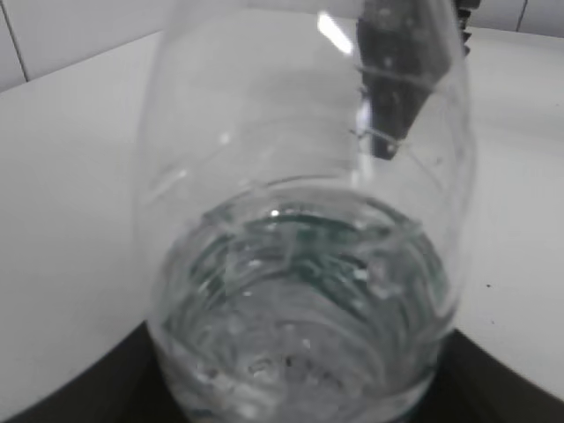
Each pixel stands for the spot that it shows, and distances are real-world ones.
The spot at pixel column 7, row 270 lies at a distance from the spot at pixel column 32, row 64 of about 0.261 m.
Of the spot at pixel column 110, row 184 and the spot at pixel column 115, row 298, the camera is farther from the spot at pixel column 110, row 184.
Measured point to point, the spot at pixel column 36, row 88 and the spot at pixel column 115, row 298 are 0.243 m apart.
Measured from the camera, the spot at pixel column 530, row 33 sits behind the spot at pixel column 32, row 64 by 0.166 m.
Of the spot at pixel column 504, row 50 and the spot at pixel column 7, row 270, the one with the larger depth is the spot at pixel column 504, row 50.
